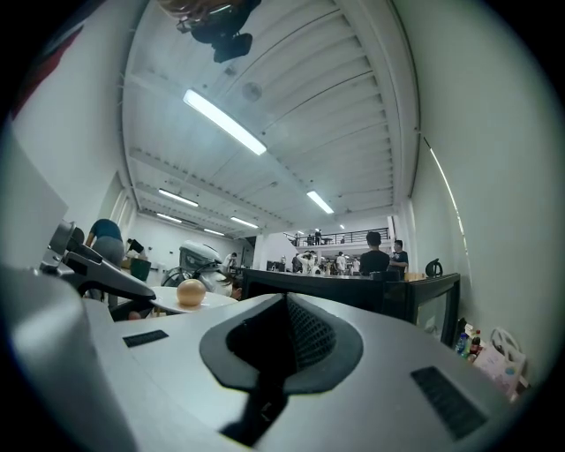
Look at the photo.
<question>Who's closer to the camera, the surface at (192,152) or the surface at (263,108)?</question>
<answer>the surface at (263,108)</answer>
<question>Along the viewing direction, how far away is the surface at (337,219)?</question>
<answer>~4.30 metres</answer>
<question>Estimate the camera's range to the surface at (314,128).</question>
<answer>~1.71 metres</answer>
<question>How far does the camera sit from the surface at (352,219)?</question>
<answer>~4.07 metres</answer>
